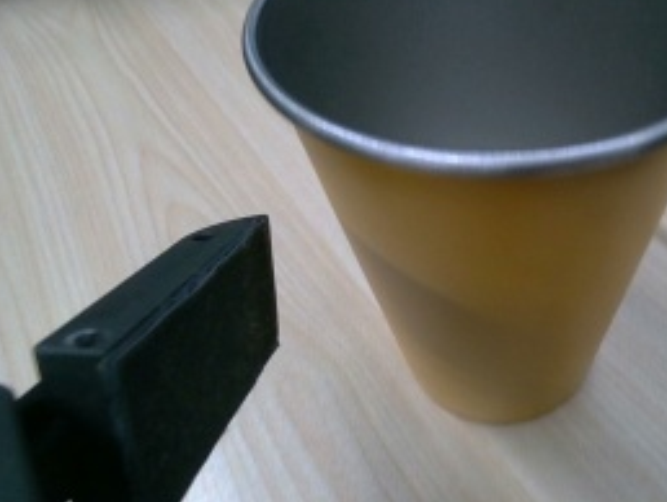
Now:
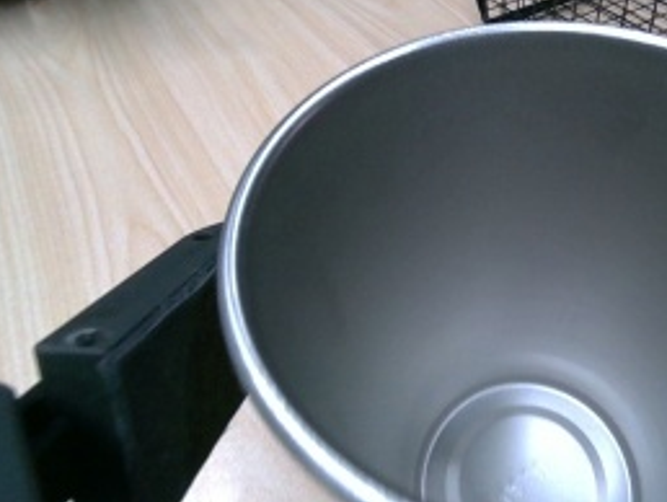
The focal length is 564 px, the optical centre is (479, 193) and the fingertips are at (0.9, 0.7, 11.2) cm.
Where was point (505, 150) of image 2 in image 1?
[462, 19]
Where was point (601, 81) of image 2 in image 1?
out of view
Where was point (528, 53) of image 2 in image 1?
out of view
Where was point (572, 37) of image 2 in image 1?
out of view
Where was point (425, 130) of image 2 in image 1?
out of view
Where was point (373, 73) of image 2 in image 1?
out of view
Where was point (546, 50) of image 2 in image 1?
out of view
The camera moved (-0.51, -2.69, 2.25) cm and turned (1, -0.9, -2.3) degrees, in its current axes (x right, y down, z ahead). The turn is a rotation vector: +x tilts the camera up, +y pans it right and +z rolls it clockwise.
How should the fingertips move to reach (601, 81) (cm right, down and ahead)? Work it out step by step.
Match in image 1: out of view, so can't triangulate
Estimated depth ≈ 9.8 cm
Right of the camera = (x − centre x) × depth ÷ focal length = (601 − 479) × 9.8 ÷ 564 = 2.1 cm
Down from the camera = (y − centre y) × depth ÷ focal length = (81 − 193) × 9.8 ÷ 564 = -1.9 cm
From the fingertips = (right, down, depth) − fingertips = (2.1, -1.9, 9.8) − (0.9, 0.7, 11.2) = (1.2, -2.6, -1.4) cm
Between the fingers? no
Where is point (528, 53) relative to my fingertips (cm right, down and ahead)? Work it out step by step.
Match in image 1: out of view, so can't triangulate
Estimated depth ≈ 8.7 cm
Right of the camera = (x − centre x) × depth ÷ focal length = (528 − 479) × 8.7 ÷ 564 = 0.8 cm
Down from the camera = (y − centre y) × depth ÷ focal length = (53 − 193) × 8.7 ÷ 564 = -2.2 cm
From the fingertips = (right, down, depth) − fingertips = (0.8, -2.2, 8.7) − (0.9, 0.7, 11.2) = (-0.1, -2.9, -2.5) cm
Between the fingers? no
